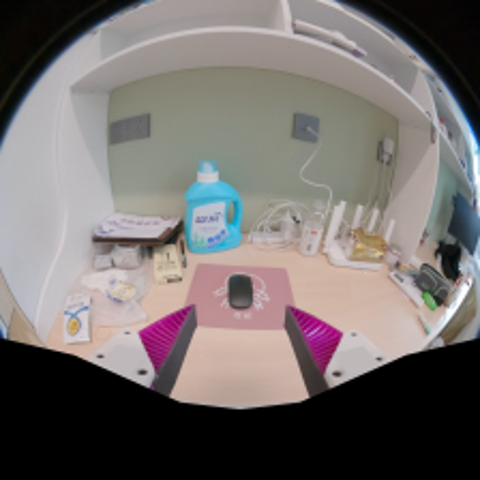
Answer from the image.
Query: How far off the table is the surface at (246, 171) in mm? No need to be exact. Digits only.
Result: 235
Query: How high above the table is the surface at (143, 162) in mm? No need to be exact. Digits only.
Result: 276
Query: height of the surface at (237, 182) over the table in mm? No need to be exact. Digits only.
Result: 195
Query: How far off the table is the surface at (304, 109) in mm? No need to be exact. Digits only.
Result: 473
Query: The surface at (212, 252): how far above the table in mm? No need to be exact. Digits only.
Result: 0
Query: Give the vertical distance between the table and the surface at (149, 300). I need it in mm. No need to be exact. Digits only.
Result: 0
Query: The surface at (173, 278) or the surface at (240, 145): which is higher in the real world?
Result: surface at (240, 145)
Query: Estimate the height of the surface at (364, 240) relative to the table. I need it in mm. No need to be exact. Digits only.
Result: 95
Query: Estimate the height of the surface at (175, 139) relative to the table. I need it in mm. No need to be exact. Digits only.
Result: 344
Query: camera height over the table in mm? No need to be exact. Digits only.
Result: 348
